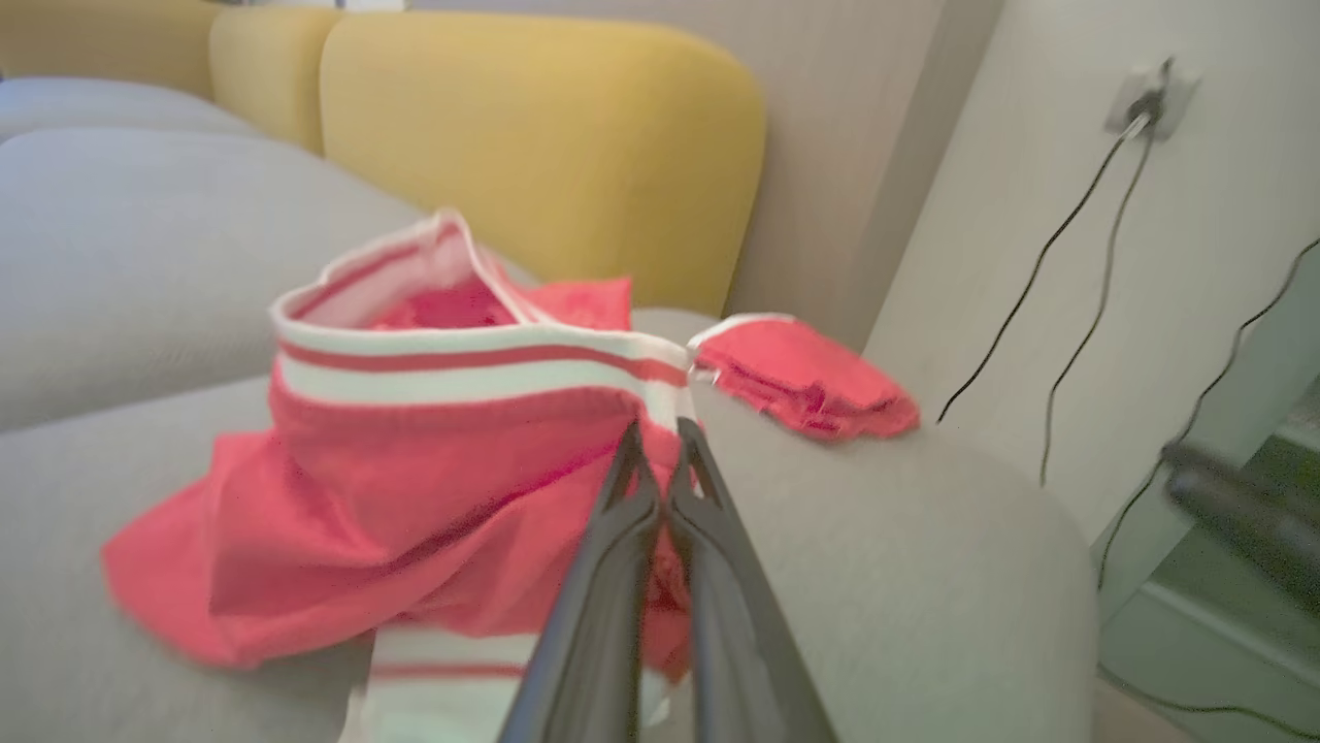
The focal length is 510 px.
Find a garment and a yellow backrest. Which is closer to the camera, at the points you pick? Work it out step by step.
Garment: at (777, 364), depth ≈ 41.3 cm
Yellow backrest: at (574, 127), depth ≈ 66.3 cm
Depths: 41.3 < 66.3
Closer to the camera: garment
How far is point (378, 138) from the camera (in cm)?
105.3
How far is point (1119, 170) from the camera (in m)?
0.72
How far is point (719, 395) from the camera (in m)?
0.41
